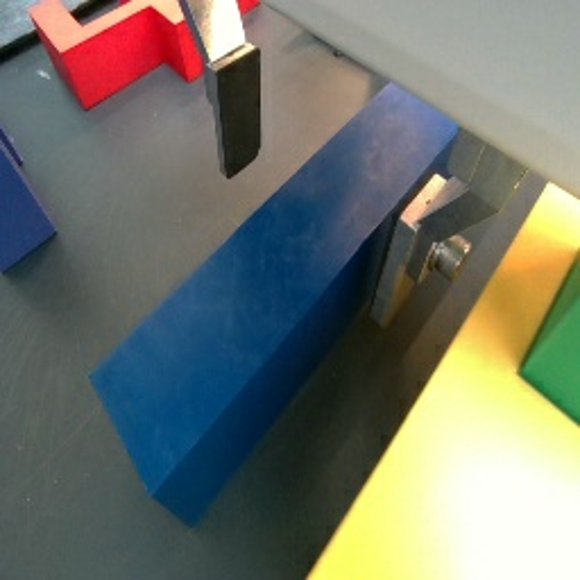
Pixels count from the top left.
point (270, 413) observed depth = 5.0 in
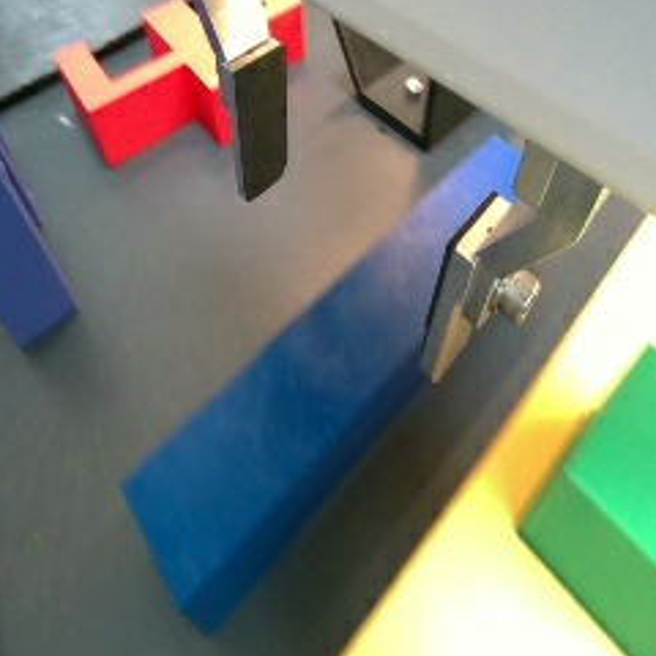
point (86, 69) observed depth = 10.4 in
